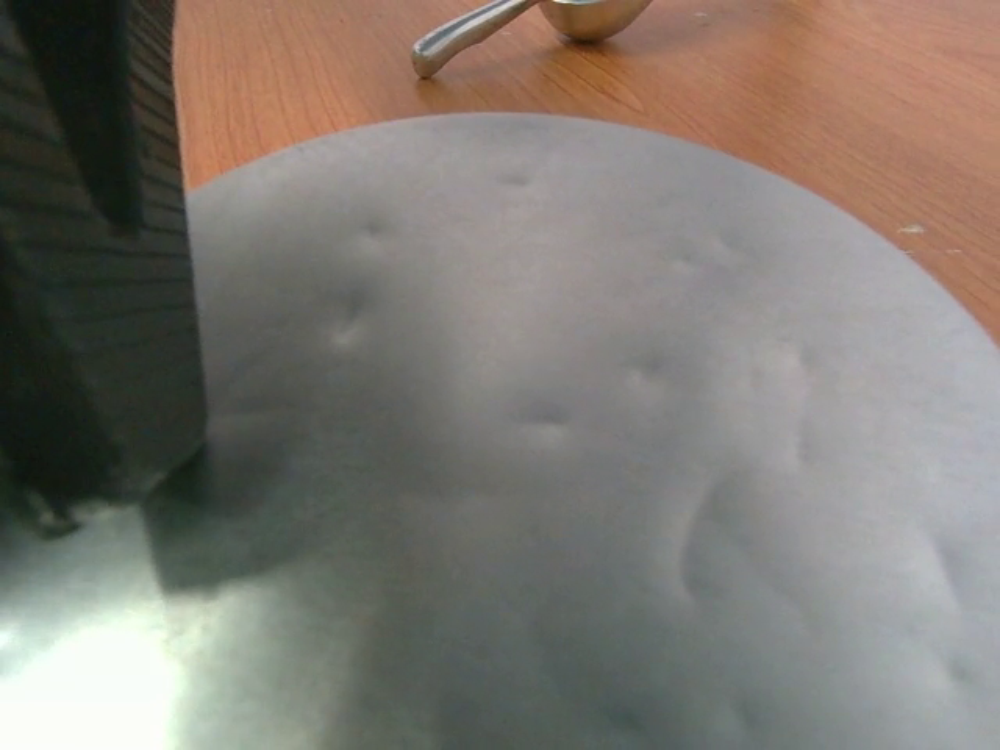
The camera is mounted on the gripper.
| measured fingertip distance to the round dented metal disc | 6.0 cm. |
| the shiny curved handle offset above or below gripper aim (wrist camera) | Up: 9.2 cm. |
| the shiny curved handle side relative to gripper (left/right) | Left. |
